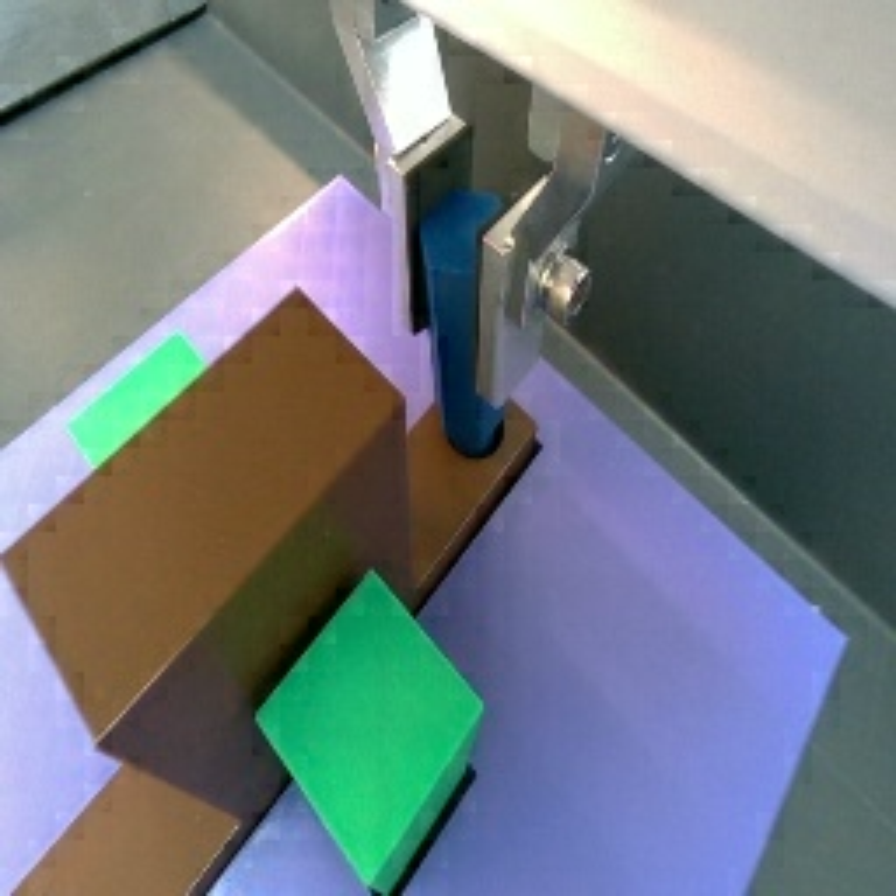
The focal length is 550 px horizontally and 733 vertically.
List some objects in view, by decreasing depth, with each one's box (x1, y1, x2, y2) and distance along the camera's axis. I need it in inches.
brown block: [410, 402, 539, 609], 6.6 in
purple board: [0, 182, 844, 896], 6.1 in
green block: [66, 332, 206, 466], 5.1 in
brown block: [14, 766, 248, 896], 5.0 in
green block: [256, 574, 483, 892], 3.9 in
brown block: [4, 294, 413, 819], 3.2 in

